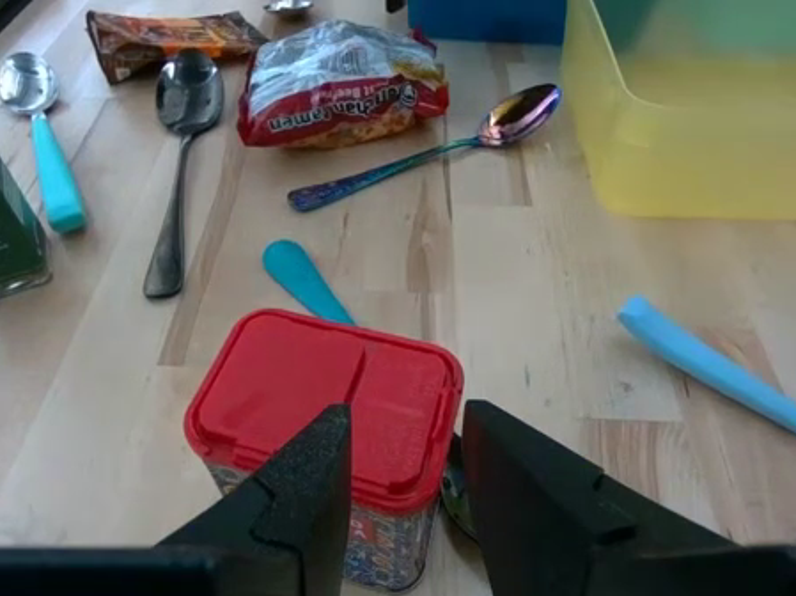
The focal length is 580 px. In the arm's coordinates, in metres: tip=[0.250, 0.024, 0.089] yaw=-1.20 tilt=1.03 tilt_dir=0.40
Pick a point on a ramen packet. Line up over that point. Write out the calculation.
Ramen packet: at (344, 86)
Where the gripper would land: (406, 484)
Gap right in the picture ≈ -0.019 m
Gap up in the picture ≈ 0.242 m
Picture right, in the arm's axes = (cos(yaw), sin(yaw)) = (cos(-1.20), sin(-1.20)) = (0.362, -0.932)
Picture up, in the arm's axes = (-sin(yaw), cos(yaw)) = (0.932, 0.362)
Move = gap right × picture right + gap up × picture up = -0.019 × (0.362, -0.932) + 0.242 × (0.932, 0.362) = (0.219, 0.105) m
New position = tip + move = (0.250, 0.024) + (0.219, 0.105) = (0.469, 0.129) m
Distance to move = √(0.219² + 0.105²) = 0.243 m
Lined up to begin with (within 0.02 m)? 0.243 ≥ 0.02, so no
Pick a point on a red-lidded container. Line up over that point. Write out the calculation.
Red-lidded container: at (298, 364)
Where the gripper would land: (406, 484)
Gap right in the picture ≈ -0.026 m
Gap up in the picture ≈ 0.033 m
Picture right, in the arm's axes = (cos(yaw), sin(yaw)) = (cos(-1.20), sin(-1.20)) = (0.362, -0.932)
Picture up, in the arm's axes = (-sin(yaw), cos(yaw)) = (0.932, 0.362)
Move = gap right × picture right + gap up × picture up = -0.026 × (0.362, -0.932) + 0.033 × (0.932, 0.362) = (0.021, 0.036) m
New position = tip + move = (0.250, 0.024) + (0.021, 0.036) = (0.271, 0.060) m
Distance to move = √(0.021² + 0.036²) = 0.042 m
Lined up to begin with (within 0.02 m)? 0.042 ≥ 0.02, so no
